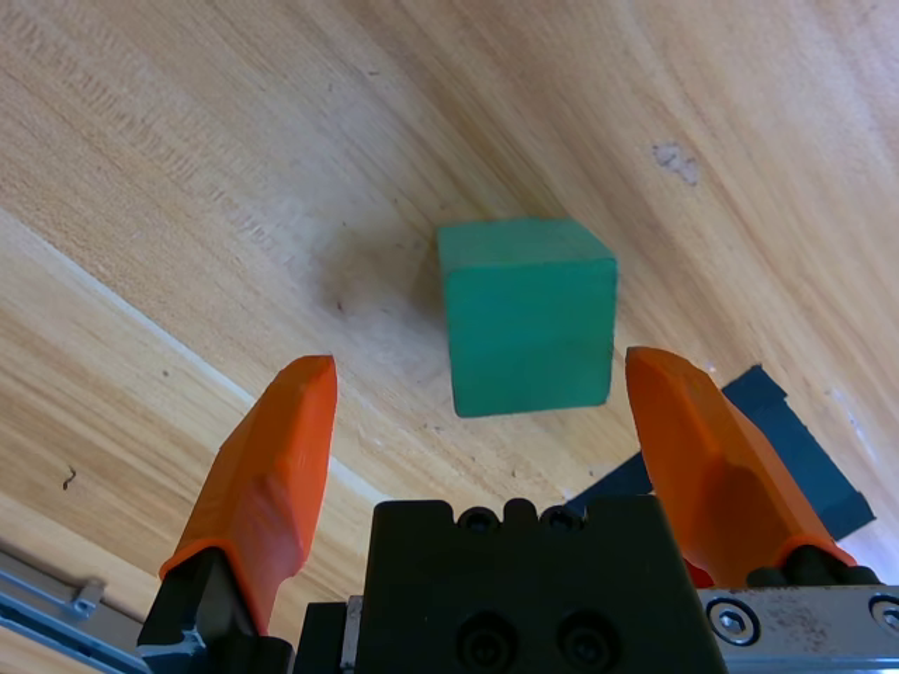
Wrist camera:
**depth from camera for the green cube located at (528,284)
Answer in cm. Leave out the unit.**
12.8

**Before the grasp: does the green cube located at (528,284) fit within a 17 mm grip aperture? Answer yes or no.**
No.

